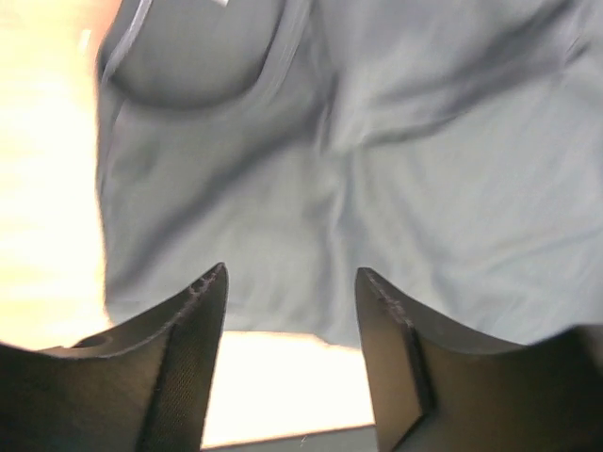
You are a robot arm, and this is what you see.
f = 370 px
point <336, 115> distance to camera ... 20.2 centimetres.
Euclidean distance point <336, 115> to point <325, 66> ... 2.6 centimetres.
depth of point <129, 264> ... 21.5 centimetres.
point <241, 328> to point <83, 106> straight line ... 16.2 centimetres.
point <408, 190> behind point <394, 84> (depth) ... 3.2 centimetres.
closest to lens, point <241, 328> or point <83, 106> ... Point <83, 106>.
measured depth of point <325, 66> ... 19.0 centimetres.
3D distance between point <129, 264> and point <394, 84> ... 18.2 centimetres.
